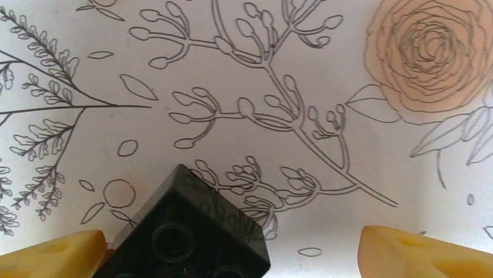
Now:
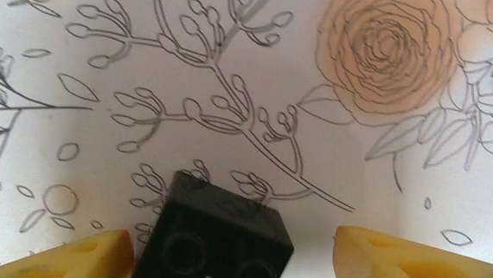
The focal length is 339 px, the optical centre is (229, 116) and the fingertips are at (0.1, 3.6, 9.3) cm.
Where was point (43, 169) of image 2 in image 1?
[104, 164]
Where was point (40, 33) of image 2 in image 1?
[104, 36]
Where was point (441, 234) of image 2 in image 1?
[484, 230]
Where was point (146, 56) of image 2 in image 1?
[203, 57]
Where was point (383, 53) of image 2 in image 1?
[429, 54]
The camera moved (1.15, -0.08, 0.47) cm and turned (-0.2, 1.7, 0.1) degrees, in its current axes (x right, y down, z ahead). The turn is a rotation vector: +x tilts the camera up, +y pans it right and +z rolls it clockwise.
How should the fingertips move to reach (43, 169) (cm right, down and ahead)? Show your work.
In image 1: (104, 164)
Lens distortion: small
Corrected for the turn = (104, 164) rotated by (0.2, -1.7, -0.1) degrees = (93, 164)
Shift in x = 93 - 43 = 50 px
Pixels from centre = 93 - 229 = -136 px
Depth = (focal length * move right - pixels from centre * move ahead) / shift = (339 * 1.15 - (-136) * 0.47) / 50 = (389.85 - (-63.92)) / 50 = 453.77 / 50 = 9.1 cm
Right of the camera = (x - centre x) * depth / focal length = (43 - 229) * 9.1 / 339 = -5.0 cm
Down from the camera = (y - centre y) * depth / focal length = (169 - 116) * 9.1 / 339 = 1.4 cm
Offset = (right, down, depth) - fingertips = (-5.0, 1.4, 9.1) - (0.1, 3.6, 9.3) = (-5.1, -2.2, -0.2) cm
If I closed now, would that point be between the fingertips? no
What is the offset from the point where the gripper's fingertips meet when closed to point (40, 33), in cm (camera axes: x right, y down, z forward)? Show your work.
In image 1: (104, 36)
Lens distortion: small
Corrected for the turn = (104, 36) rotated by (0.2, -1.7, -0.1) degrees = (92, 34)
Shift in x = 92 - 40 = 52 px
Pixels from centre = 92 - 229 = -137 px
Depth = (focal length * move right - pixels from centre * move ahead) / shift = (339 * 1.15 - (-137) * 0.47) / 52 = (389.85 - (-64.39)) / 52 = 454.24 / 52 = 8.7 cm
Right of the camera = (x - centre x) * depth / focal length = (40 - 229) * 8.7 / 339 = -4.9 cm
Down from the camera = (y - centre y) * depth / focal length = (33 - 116) * 8.7 / 339 = -2.1 cm
Offset = (right, down, depth) - fingertips = (-4.9, -2.1, 8.7) - (0.1, 3.6, 9.3) = (-5.0, -5.7, -0.6) cm
If I closed now, would that point be between the fingertips? no
